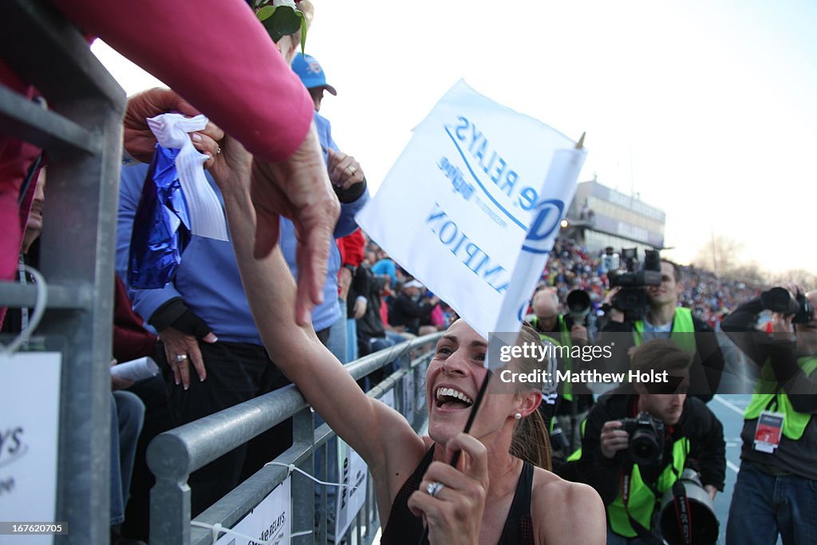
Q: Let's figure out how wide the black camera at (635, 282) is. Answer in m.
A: 0.21 m
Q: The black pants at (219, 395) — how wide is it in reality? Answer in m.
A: 0.35 m
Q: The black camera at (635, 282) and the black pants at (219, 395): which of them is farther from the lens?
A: The black camera
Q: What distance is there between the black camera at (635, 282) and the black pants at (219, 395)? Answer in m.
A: 1.93 m
